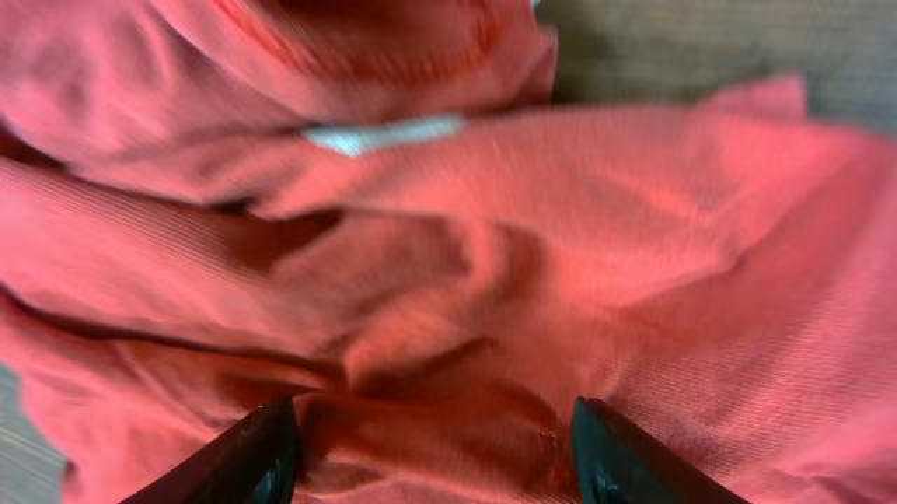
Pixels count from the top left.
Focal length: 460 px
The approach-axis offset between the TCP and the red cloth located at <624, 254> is 0.4 inches.
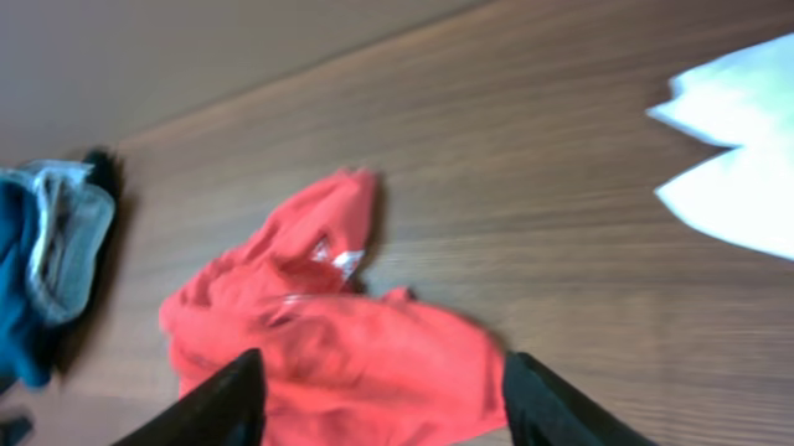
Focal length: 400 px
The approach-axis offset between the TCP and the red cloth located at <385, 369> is 5.9 inches.
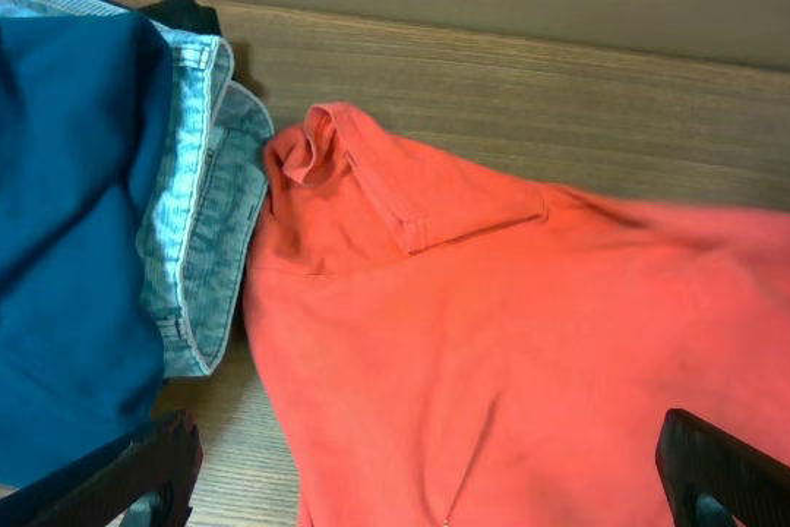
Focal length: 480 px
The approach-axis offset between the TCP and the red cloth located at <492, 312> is 8.1 inches.
